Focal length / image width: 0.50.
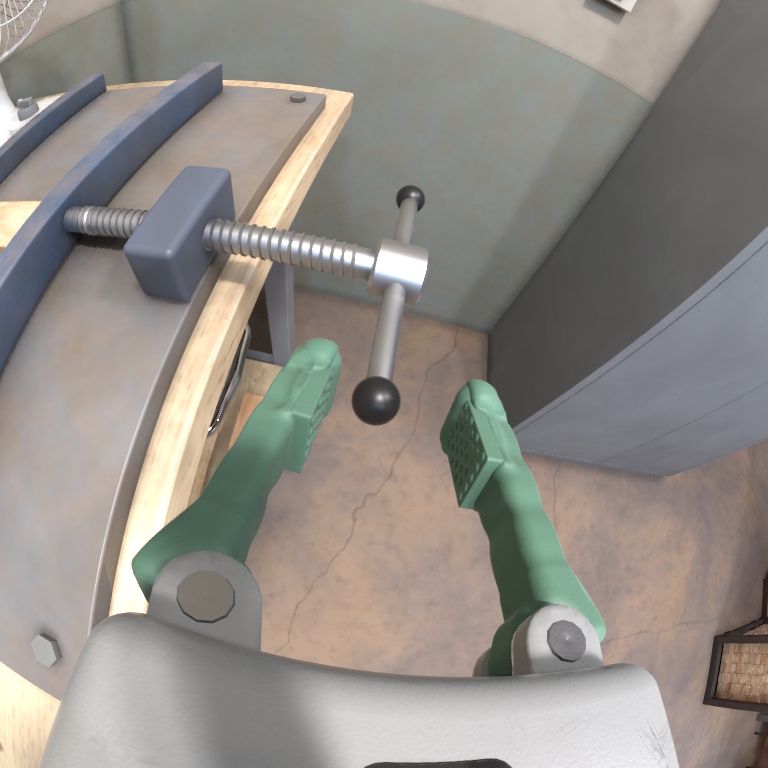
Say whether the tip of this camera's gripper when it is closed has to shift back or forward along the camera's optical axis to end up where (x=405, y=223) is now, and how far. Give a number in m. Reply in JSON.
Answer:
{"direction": "forward", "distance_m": 0.092}

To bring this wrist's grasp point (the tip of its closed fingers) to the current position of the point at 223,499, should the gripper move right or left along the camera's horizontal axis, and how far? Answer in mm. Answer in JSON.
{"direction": "left", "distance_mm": 35}

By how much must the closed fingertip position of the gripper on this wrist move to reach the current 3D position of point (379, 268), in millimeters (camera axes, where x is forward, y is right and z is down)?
(57, -6, -65)

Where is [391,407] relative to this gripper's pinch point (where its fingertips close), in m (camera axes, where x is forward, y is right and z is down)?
(0.021, 0.000, 0.005)

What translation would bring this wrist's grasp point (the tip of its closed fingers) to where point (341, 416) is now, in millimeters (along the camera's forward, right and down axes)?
(1026, -134, 95)

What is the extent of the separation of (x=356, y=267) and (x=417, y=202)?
8.9 centimetres

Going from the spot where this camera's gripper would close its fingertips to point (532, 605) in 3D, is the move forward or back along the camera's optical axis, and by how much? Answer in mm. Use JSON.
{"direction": "back", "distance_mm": 68}

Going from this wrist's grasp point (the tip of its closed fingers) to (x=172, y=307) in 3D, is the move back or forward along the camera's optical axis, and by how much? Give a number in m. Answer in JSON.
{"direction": "forward", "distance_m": 0.062}

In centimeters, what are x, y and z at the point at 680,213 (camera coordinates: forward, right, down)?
(47.3, 51.5, -29.6)

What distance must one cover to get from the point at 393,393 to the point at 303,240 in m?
0.103

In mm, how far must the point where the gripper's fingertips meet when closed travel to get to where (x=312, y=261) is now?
106

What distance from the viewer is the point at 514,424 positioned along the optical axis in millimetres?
1014

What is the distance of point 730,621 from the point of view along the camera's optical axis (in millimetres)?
1057

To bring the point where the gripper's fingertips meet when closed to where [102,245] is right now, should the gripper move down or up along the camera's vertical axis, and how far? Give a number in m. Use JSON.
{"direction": "up", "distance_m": 0.103}

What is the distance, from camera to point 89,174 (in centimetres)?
18.7

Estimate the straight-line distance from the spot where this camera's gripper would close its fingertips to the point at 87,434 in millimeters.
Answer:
164

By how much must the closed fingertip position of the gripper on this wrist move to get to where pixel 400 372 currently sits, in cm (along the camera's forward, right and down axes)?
(112.9, 5.1, -4.3)

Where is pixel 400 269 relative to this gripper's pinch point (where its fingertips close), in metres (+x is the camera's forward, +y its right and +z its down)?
(0.058, 0.005, -0.065)

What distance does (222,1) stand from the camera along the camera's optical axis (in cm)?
44.9

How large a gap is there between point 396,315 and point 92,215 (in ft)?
0.690
